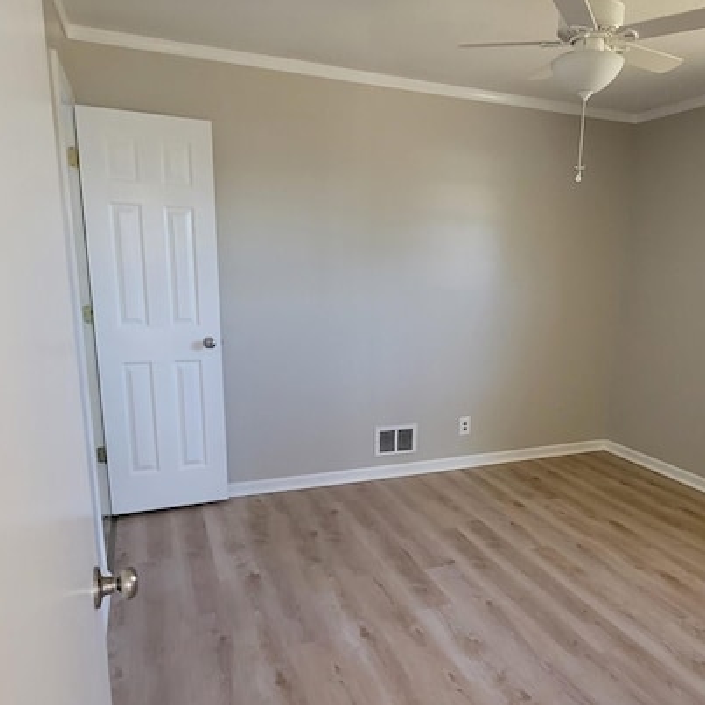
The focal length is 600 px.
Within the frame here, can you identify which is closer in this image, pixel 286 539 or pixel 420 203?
pixel 286 539

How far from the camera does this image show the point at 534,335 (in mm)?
4351

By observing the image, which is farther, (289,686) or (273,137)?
(273,137)

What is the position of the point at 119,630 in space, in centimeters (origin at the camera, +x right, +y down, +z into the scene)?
(-89, 109, 240)

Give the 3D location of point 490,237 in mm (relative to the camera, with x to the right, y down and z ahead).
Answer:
(965, -781, 4145)

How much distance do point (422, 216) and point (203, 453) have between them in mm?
2006

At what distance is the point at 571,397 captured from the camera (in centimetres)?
450

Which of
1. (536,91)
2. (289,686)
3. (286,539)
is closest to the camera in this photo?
(289,686)

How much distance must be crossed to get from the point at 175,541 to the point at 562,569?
6.39ft

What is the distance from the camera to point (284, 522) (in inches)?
133

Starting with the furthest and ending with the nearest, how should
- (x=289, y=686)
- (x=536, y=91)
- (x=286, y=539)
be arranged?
(x=536, y=91)
(x=286, y=539)
(x=289, y=686)

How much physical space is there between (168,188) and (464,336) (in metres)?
2.04

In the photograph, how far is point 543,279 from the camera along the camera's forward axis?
170 inches

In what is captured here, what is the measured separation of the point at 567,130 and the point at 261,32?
2189mm

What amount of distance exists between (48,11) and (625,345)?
3.96m

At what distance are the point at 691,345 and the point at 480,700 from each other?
2952 mm

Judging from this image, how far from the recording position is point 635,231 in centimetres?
439

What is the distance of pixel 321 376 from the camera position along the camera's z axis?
3.89 meters

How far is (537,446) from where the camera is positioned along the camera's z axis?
446 centimetres

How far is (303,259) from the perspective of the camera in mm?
3783

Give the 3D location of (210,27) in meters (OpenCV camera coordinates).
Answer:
(-0.66, -1.56, 3.18)

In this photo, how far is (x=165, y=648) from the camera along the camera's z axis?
7.49 feet
